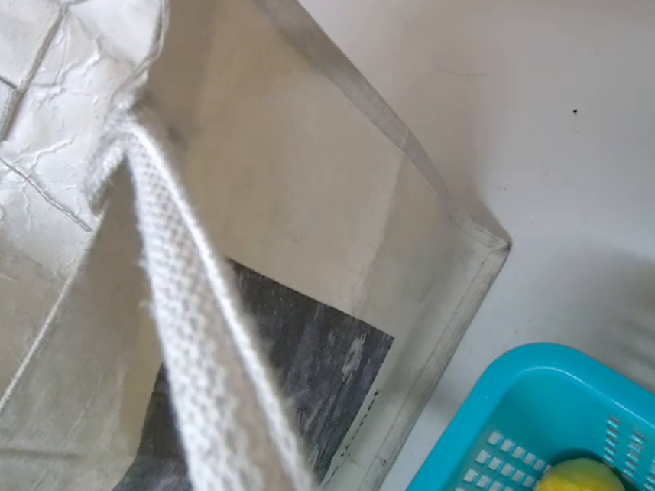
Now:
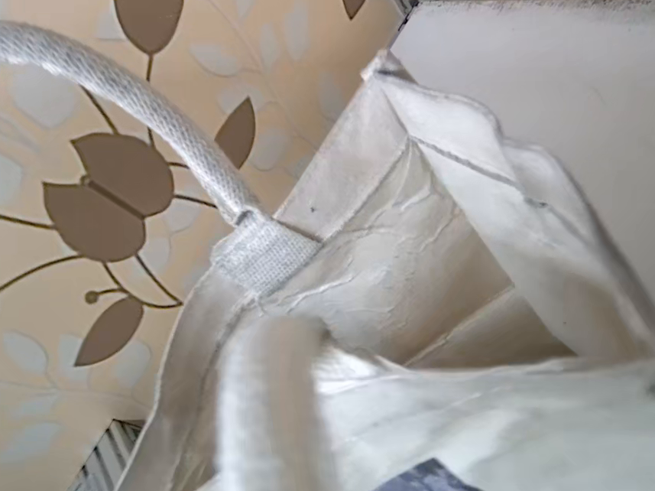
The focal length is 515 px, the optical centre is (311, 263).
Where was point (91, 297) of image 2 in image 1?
out of view
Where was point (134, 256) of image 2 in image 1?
out of view
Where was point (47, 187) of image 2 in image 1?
out of view
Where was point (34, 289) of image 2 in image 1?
out of view
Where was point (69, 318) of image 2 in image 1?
out of view
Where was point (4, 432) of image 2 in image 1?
out of view
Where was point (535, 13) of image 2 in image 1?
out of view
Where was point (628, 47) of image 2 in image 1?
out of view
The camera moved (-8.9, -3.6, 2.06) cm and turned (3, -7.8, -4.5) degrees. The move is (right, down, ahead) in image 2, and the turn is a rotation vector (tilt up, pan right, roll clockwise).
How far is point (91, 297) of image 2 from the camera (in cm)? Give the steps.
In image 1: out of view, so can't triangulate
Depth ≈ 66.4 cm
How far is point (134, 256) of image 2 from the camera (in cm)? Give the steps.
In image 1: out of view, so can't triangulate
Depth ≈ 67.9 cm
